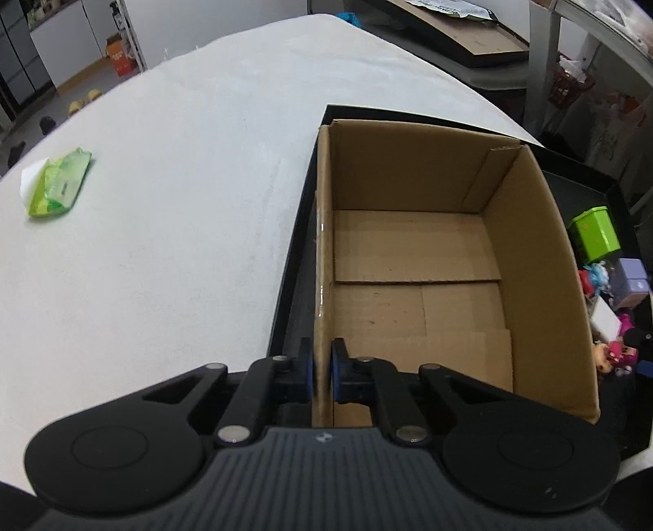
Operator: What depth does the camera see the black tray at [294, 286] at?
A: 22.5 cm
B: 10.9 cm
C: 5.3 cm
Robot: A
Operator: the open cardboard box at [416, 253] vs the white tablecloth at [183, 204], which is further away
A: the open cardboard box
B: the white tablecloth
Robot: B
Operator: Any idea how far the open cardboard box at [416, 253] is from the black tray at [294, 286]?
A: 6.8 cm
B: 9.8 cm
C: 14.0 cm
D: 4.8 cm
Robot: B
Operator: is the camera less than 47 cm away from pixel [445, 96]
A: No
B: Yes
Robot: B
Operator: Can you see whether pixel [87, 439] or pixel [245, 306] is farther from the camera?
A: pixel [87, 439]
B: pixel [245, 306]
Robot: B
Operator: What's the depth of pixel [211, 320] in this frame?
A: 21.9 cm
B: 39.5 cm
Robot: A
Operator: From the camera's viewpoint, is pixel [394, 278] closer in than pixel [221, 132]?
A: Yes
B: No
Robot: A
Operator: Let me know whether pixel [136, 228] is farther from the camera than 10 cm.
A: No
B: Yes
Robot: B
